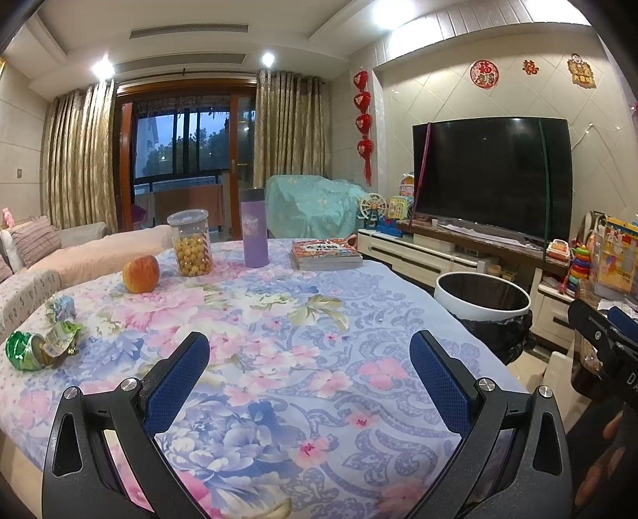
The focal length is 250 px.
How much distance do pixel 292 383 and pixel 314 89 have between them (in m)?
3.285

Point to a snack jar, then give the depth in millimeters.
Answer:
(190, 242), 518 millimeters

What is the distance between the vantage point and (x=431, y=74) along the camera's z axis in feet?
4.528

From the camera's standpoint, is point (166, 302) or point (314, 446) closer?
point (314, 446)

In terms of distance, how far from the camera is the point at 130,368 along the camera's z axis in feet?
0.740

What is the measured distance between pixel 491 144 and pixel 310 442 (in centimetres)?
163.0

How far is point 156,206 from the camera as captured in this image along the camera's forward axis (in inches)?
131.37

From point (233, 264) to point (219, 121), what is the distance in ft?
12.240

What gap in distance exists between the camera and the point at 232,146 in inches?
100.86

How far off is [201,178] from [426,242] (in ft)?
11.579

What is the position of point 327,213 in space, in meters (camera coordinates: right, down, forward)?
(0.178, -0.419, 2.067)

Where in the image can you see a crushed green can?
(22, 351)

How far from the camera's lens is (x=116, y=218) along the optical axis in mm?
2069

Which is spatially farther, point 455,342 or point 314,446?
point 455,342

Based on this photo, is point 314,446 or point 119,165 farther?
point 119,165

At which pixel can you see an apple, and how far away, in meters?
[140,274], 0.422 meters

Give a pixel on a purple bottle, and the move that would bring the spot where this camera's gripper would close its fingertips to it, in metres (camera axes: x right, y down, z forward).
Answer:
(254, 234), offset (-0.124, -0.102, 0.442)

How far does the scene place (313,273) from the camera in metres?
0.546

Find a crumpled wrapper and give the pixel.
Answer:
[60,339]

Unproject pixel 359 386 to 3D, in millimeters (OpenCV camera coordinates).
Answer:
(53, 124, 221)

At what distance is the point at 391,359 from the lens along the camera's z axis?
259 mm

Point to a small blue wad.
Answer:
(60, 308)

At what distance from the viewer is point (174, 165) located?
10.975 feet
